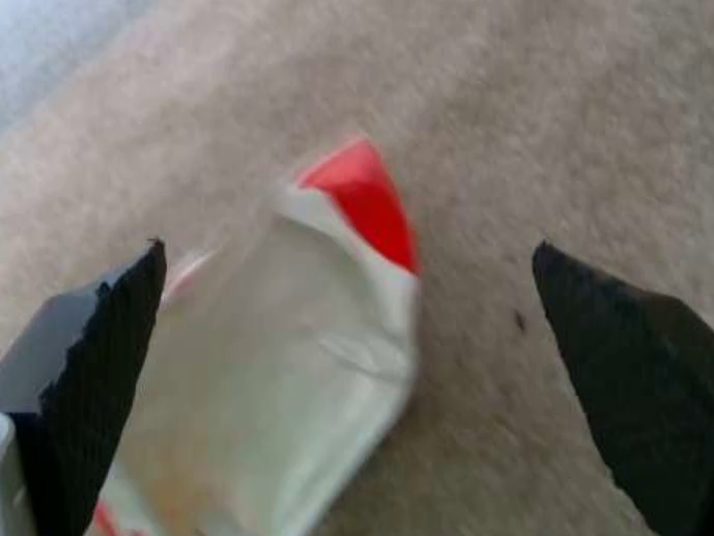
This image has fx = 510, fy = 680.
Which is nearer to the camera, would you say: pixel (621, 111) or pixel (490, 449)? Answer in a sentence. -> I'd say pixel (490, 449).
How far is it from pixel (557, 87) over to pixel (520, 65)? Tell me briefly. -> roughly 1.1 inches
Pixel (520, 65) vs pixel (272, 99): is the first one nearer the camera? (yes/no) -> Yes.
i need the depth for pixel (550, 289)
Answer in a sentence. -> The camera is 4.9 inches from pixel (550, 289).
Please report the distance between the lens and pixel (21, 257). Answer in a sentence. -> That's 14.3 inches.
